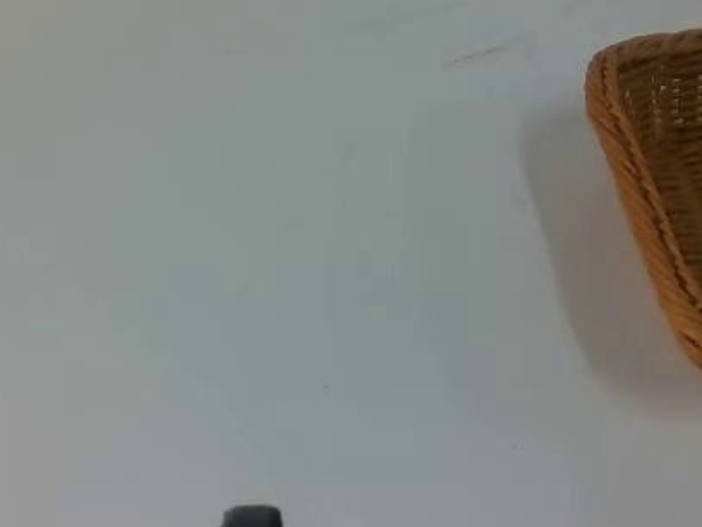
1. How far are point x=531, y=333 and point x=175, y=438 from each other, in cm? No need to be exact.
About 17 cm.
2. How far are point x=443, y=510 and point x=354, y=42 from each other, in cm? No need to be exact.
About 33 cm.
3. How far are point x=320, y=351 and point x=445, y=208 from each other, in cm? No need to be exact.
About 12 cm.
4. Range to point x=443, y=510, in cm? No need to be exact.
About 44 cm.
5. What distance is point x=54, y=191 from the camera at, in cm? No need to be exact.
About 58 cm.
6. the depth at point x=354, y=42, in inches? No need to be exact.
About 26 in.
